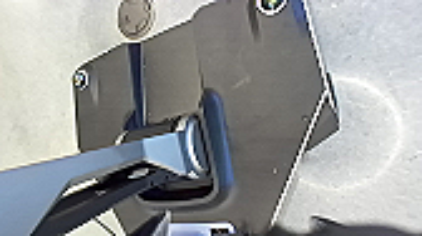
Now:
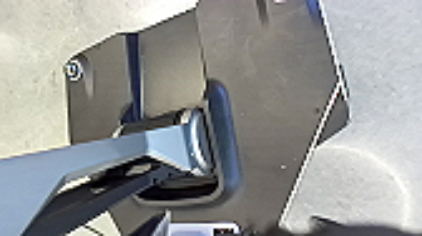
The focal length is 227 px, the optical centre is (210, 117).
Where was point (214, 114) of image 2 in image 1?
[209, 121]
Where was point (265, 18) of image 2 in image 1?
[256, 30]
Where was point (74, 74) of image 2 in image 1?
[81, 83]
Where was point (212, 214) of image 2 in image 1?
[208, 215]
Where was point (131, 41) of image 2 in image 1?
[134, 51]
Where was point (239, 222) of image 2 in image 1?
[234, 222]
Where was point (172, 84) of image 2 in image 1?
[171, 91]
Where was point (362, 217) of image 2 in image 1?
[362, 217]
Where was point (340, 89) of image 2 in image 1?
[327, 96]
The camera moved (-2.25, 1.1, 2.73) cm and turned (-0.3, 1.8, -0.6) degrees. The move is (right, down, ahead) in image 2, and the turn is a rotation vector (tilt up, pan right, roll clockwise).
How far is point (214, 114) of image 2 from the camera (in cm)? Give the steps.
Same point in image 1: (209, 121)
Lens distortion: small
With the camera's turn undone = (209, 121) rotated by (0.3, -1.8, 0.6) degrees = (202, 120)
Shift in x = 202 - 214 = -12 px
Pixels from centre = 202 - 210 = -8 px
Depth = (focal length × move right - pixels from centre × move ahead) / shift = (227 × (-2.25) - (-8) × 2.73) / (-12) = (-510.75 - (-21.84)) / (-12) = -488.91 / (-12) = 40.7 cm
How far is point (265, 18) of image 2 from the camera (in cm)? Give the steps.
Same point in image 1: (256, 30)
Lens distortion: small
With the camera's turn undone = (256, 30) rotated by (0.3, -1.8, 0.6) degrees = (250, 30)
Shift in x = 250 - 265 = -15 px
Pixels from centre = 250 - 210 = 40 px
Depth = (focal length × move right - pixels from centre × move ahead) / shift = (227 × (-2.25) - 40 × 2.73) / (-15) = (-510.75 - 109.2) / (-15) = -619.95 / (-15) = 41.3 cm
